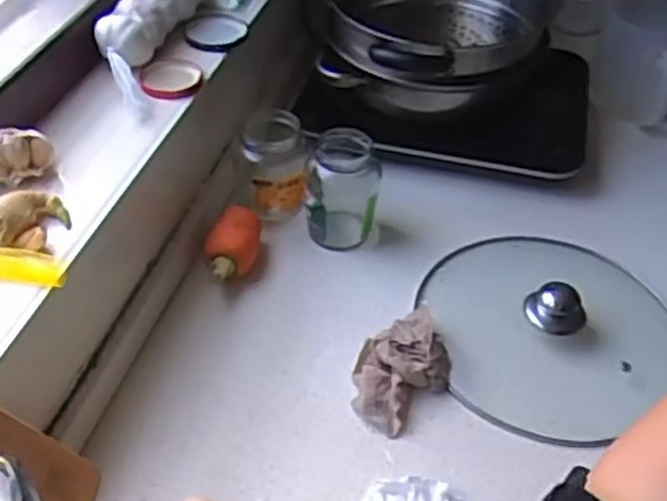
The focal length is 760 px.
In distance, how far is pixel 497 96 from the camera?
918mm

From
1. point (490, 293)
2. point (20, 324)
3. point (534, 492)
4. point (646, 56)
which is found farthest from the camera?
point (646, 56)

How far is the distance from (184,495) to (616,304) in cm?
46.1

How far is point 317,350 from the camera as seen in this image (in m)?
0.74

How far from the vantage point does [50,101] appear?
2.443 ft

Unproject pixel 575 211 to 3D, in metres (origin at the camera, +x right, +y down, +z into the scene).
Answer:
(0.283, -0.045, 0.907)

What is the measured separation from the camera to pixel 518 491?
2.119 feet

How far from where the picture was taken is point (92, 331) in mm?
766

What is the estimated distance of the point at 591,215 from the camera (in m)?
0.91

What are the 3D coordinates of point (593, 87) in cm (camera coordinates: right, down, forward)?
(34.6, -21.7, 103.5)

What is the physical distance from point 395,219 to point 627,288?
0.850 ft

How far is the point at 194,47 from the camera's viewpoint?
852mm

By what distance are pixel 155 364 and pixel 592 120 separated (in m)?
0.68

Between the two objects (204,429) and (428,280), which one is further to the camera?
(428,280)

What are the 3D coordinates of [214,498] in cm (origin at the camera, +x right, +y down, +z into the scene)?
(-10.0, 20.7, 62.4)

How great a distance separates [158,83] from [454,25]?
44.1cm

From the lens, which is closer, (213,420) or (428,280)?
(213,420)

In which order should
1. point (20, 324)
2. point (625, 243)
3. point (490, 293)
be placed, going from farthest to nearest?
point (625, 243), point (490, 293), point (20, 324)

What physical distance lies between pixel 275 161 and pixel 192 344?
213mm

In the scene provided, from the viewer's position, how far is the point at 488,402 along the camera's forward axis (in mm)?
705

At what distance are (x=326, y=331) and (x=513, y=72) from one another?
38.2 cm

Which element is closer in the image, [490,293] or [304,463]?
[304,463]

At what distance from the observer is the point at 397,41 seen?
32.33 inches
